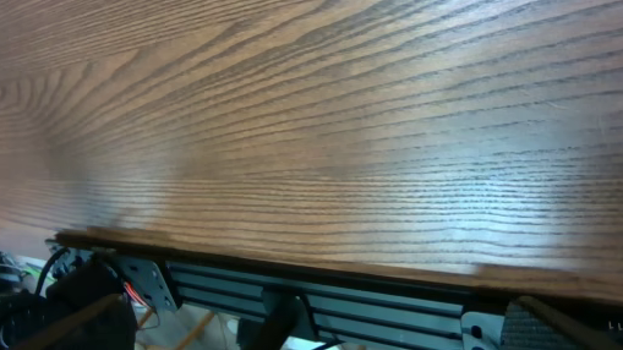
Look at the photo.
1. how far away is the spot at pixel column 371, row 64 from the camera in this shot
It's about 0.240 metres away.
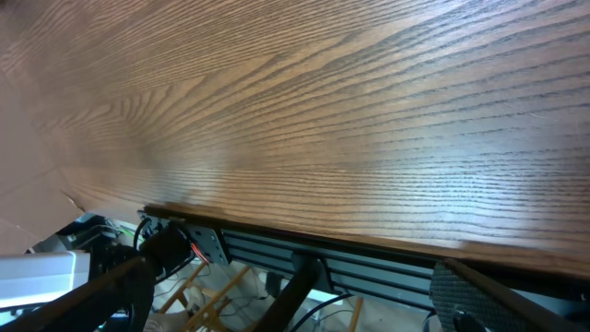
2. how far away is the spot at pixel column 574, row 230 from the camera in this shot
It's about 0.205 metres away.
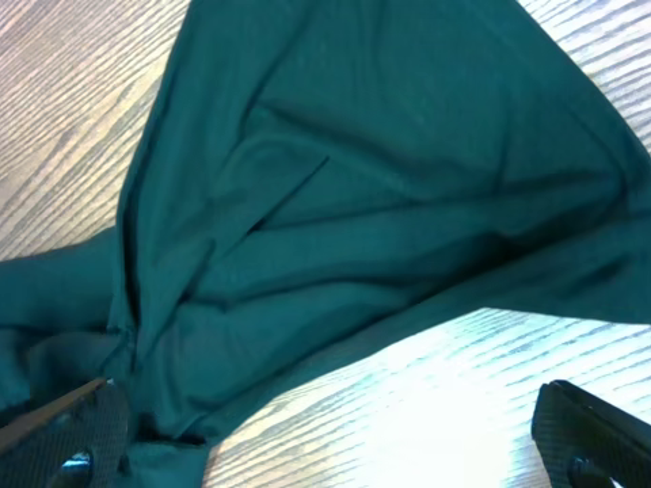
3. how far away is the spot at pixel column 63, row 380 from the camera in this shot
It's about 0.396 metres away.
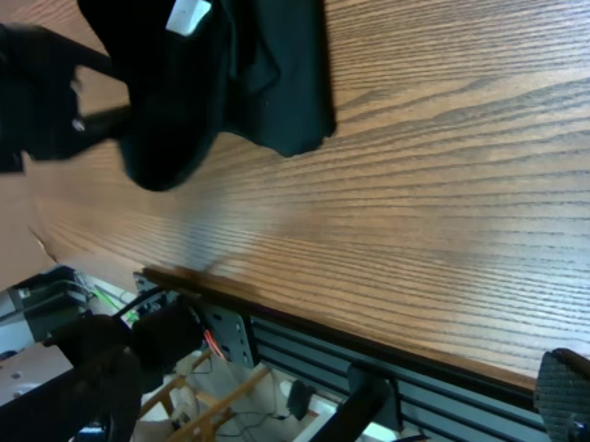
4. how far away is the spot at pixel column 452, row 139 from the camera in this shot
It's about 0.252 metres away.
